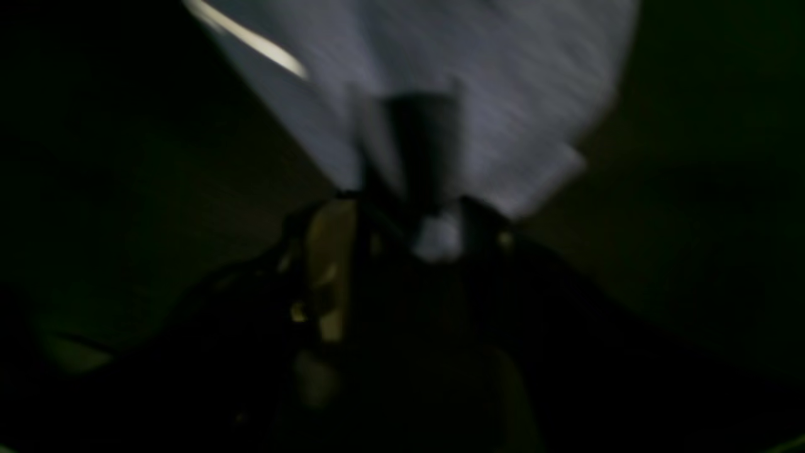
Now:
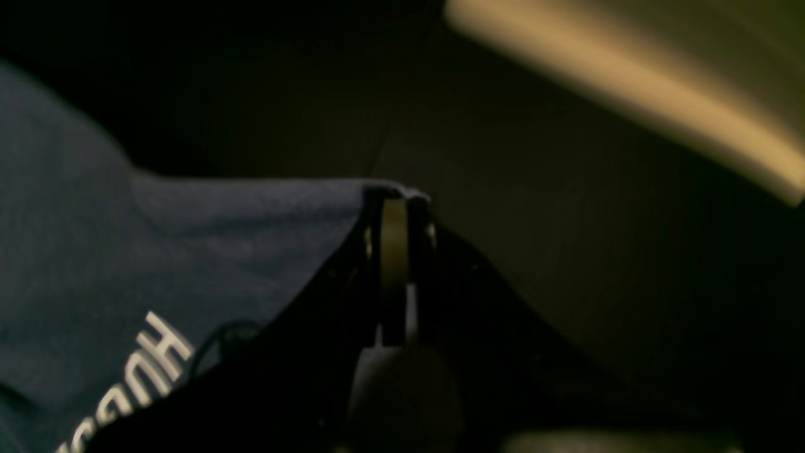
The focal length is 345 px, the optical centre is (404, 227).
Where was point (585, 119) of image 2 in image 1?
out of view
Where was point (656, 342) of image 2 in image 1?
out of view
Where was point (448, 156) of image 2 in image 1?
out of view
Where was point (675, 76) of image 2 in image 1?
out of view
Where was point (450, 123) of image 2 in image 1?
out of view
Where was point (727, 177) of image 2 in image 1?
out of view
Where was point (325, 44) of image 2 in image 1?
out of view
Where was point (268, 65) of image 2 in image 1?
out of view
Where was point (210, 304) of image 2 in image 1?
out of view
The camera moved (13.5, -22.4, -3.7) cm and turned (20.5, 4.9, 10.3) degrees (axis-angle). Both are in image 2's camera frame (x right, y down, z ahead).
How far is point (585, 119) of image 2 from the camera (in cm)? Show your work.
Same point in image 1: out of view, so can't triangulate
Depth by eye ≈ 39.3 cm
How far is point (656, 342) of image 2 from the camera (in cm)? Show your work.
Same point in image 1: out of view, so can't triangulate
Depth by eye ≈ 33.9 cm
